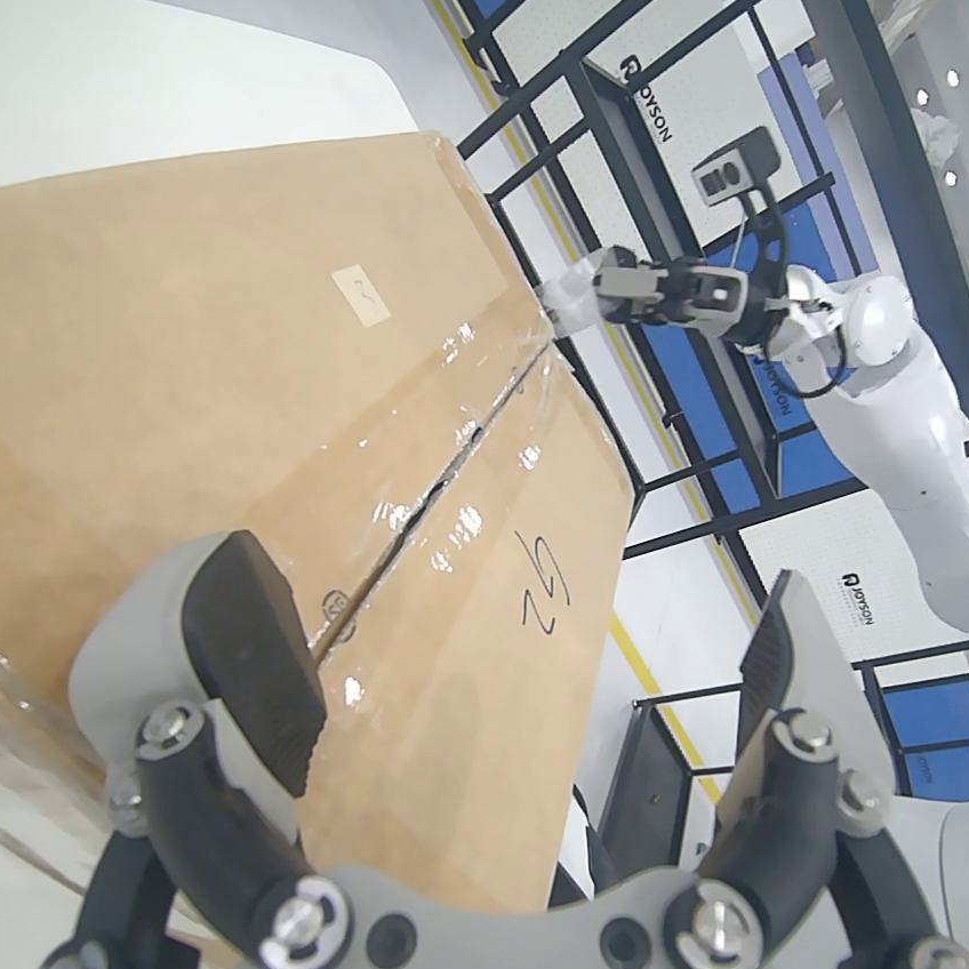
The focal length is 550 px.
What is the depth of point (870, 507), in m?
2.84
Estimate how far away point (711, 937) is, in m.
0.06
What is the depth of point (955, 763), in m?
2.97
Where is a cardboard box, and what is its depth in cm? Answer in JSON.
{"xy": [69, 377], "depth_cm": 10.5}
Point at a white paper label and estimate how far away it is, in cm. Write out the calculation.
Position in the image: (353, 281)
Edge pixels: (344, 269), (379, 322)
Apparent size = sqrt((379 - 344)^2 + (322 - 269)^2) = 64 px
Actual size: about 2.0 cm
Distance = focal length * actual size / apparent size = 550 * 2.0 / 64 = 17.2 cm
